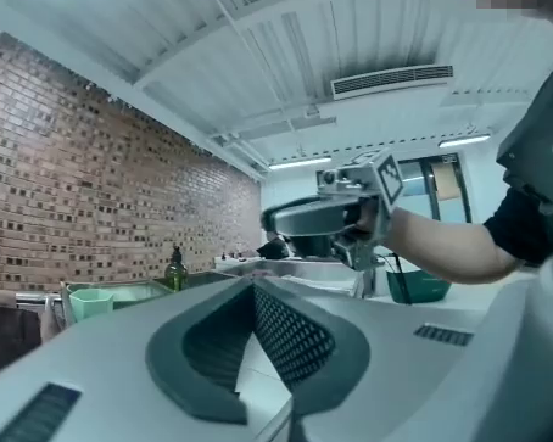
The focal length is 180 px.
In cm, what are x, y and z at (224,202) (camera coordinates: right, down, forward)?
(-143.7, -48.5, 495.6)

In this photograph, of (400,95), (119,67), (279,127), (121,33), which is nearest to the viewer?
(121,33)

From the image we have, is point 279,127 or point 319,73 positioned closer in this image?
point 319,73

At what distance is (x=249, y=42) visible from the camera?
1911 millimetres

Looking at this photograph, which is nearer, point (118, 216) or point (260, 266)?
point (260, 266)

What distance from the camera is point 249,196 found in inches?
251.74

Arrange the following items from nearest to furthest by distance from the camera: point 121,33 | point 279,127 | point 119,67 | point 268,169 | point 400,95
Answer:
point 121,33
point 119,67
point 400,95
point 279,127
point 268,169

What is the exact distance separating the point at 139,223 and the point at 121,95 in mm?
2158

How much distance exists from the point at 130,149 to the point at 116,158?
0.33 m

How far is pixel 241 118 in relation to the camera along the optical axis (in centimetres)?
395.2

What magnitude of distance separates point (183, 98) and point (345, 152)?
18.270 ft

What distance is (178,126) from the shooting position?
3.13m

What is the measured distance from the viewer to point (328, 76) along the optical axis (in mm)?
2731

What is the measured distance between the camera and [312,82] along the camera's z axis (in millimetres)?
2898

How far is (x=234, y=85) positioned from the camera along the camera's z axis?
282.9cm

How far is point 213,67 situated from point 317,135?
11.564ft

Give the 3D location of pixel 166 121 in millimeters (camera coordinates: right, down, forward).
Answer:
(-2154, -1885, 2826)

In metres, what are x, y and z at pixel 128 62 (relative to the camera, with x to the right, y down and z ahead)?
(-2.508, -2.573, 1.764)

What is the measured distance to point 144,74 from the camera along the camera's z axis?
196.6cm

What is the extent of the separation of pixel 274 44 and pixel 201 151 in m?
2.90

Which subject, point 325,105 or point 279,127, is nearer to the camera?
point 325,105

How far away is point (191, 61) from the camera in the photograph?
2.09 meters

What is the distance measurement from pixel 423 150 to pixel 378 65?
469.4cm
